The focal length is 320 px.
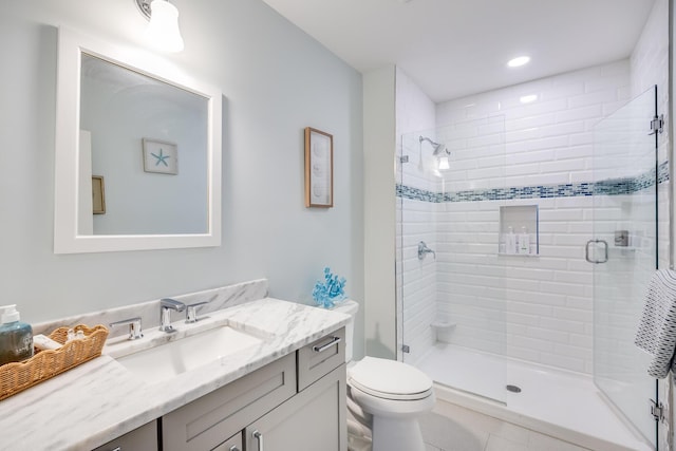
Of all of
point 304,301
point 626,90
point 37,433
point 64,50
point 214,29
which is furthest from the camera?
point 626,90

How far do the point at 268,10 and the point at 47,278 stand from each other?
160cm

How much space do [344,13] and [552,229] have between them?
2.28 metres

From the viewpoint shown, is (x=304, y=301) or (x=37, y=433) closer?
(x=37, y=433)

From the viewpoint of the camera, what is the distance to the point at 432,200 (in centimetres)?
278

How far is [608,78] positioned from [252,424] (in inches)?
126

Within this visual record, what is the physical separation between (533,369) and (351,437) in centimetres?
175

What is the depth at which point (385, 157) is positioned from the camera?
2404 mm

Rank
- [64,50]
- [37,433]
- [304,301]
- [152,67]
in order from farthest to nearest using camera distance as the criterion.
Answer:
1. [304,301]
2. [152,67]
3. [64,50]
4. [37,433]

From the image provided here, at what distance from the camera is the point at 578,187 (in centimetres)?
252

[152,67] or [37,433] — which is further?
[152,67]

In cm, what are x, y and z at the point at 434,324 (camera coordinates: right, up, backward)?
(87, -89, -286)

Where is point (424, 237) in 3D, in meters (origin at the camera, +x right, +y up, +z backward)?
(0.74, -0.10, -2.72)

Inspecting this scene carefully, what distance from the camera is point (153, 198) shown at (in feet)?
4.04

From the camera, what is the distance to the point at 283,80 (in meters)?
1.79

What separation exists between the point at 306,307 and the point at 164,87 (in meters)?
1.09

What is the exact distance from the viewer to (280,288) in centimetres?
176

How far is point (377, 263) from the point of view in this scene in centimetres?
244

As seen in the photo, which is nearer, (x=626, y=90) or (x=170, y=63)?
(x=170, y=63)

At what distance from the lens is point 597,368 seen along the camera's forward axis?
7.68ft

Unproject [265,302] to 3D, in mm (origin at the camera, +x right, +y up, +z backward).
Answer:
(-353, -377, -1557)

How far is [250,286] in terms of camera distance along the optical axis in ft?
5.14

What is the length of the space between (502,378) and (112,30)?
2.97 meters
